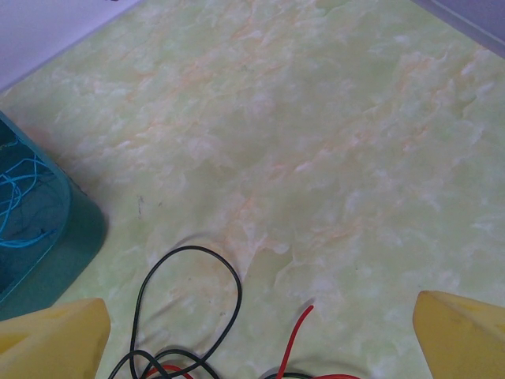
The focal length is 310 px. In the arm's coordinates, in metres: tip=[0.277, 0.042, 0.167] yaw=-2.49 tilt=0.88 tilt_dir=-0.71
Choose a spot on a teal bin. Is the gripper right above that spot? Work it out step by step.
Teal bin: at (37, 270)
Spot straight below the gripper: (312, 320)
Offset right in the image ≈ -0.200 m
Offset up in the image ≈ 0.038 m
Image right, in the arm's axes = (cos(yaw), sin(yaw)) = (cos(-2.49), sin(-2.49)) = (-0.795, -0.606)
Image up, in the arm's axes = (-sin(yaw), cos(yaw)) = (0.606, -0.795)
Move = offset right * image right + offset up * image up = -0.200 * (-0.795, -0.606) + 0.038 * (0.606, -0.795) = (0.182, 0.091) m
New position = tip + move = (0.277, 0.042) + (0.182, 0.091) = (0.459, 0.133) m
Distance to move = sqrt(0.182^2 + 0.091^2) = 0.203 m
Lined up (within 0.02 m)? 0.203 >= 0.02, so no
